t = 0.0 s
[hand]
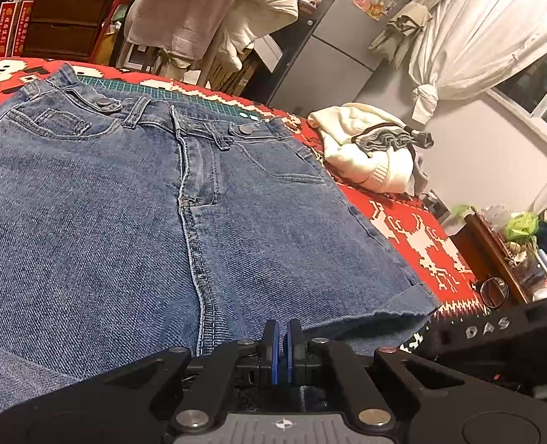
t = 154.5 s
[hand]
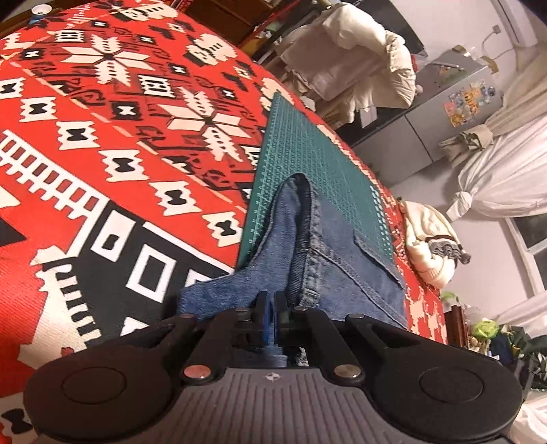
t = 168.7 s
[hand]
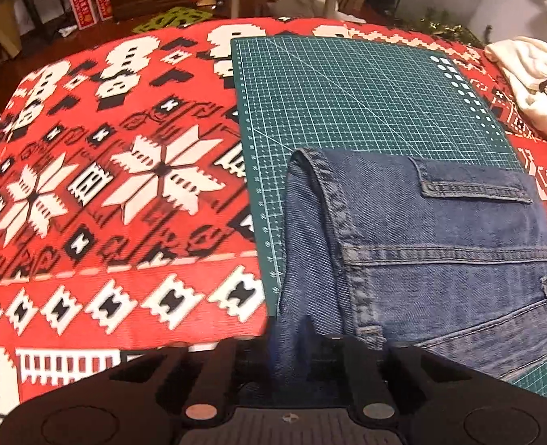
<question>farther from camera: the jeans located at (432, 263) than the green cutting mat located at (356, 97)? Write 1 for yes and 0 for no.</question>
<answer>0</answer>
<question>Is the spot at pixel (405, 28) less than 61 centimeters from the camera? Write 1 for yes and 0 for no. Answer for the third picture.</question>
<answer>0</answer>
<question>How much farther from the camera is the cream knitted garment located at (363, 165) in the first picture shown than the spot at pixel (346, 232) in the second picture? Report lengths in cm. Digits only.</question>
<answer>17.3</answer>
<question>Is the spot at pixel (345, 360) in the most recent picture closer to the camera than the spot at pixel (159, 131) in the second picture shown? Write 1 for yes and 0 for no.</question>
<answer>1</answer>
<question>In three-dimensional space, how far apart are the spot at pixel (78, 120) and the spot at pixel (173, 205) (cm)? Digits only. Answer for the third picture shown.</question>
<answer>15.6</answer>
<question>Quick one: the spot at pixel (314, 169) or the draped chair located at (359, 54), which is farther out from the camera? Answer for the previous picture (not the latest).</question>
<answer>draped chair located at (359, 54)</answer>
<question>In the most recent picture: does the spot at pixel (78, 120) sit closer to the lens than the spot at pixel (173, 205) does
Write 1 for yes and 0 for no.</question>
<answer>0</answer>
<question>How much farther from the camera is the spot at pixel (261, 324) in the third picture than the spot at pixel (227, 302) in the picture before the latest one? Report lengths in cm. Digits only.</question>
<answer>3.4</answer>
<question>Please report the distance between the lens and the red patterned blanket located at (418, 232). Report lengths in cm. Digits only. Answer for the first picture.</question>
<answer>44.2</answer>
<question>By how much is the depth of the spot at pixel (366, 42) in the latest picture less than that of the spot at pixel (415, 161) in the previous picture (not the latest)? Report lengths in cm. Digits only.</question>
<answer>129.6</answer>
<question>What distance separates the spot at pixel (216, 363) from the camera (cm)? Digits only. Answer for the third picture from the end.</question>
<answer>8.3</answer>
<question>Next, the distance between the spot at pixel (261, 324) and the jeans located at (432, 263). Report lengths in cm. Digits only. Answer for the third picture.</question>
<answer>10.5</answer>
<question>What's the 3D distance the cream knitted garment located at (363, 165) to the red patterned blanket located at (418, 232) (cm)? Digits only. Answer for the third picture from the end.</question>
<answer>13.8</answer>
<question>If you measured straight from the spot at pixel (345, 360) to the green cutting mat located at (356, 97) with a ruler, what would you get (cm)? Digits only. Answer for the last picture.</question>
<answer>24.3</answer>
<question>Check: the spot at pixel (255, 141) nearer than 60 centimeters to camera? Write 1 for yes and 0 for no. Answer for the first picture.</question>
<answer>1</answer>
